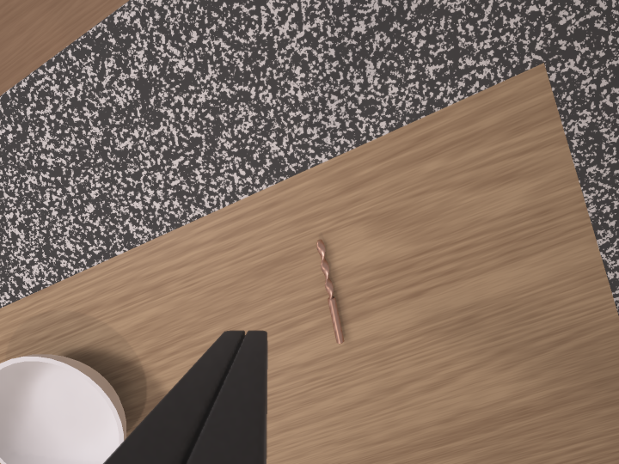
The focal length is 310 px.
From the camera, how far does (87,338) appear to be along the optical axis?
0.663 feet

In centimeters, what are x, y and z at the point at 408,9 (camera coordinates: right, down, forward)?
(4.8, -10.7, 15.2)

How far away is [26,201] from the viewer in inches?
7.37

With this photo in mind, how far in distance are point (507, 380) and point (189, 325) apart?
194 millimetres

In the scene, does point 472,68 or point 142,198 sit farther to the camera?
point 142,198

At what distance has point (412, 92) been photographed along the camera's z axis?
0.159 metres

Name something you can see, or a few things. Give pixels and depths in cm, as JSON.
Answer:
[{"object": "bowl", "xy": [57, 412], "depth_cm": 21.1}]

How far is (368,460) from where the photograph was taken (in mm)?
204

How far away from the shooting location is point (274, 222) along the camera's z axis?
6.98 inches

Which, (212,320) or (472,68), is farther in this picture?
(212,320)

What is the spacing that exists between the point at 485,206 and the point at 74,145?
230mm

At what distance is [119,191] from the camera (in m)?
0.181

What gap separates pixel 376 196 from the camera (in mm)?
170

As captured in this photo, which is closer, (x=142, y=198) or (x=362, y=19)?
(x=362, y=19)

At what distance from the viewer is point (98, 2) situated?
2.686ft

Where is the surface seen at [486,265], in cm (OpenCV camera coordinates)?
(9.7, 1.8, 17.3)

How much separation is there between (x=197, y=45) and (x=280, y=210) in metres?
0.096

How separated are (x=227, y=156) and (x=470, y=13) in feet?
0.457
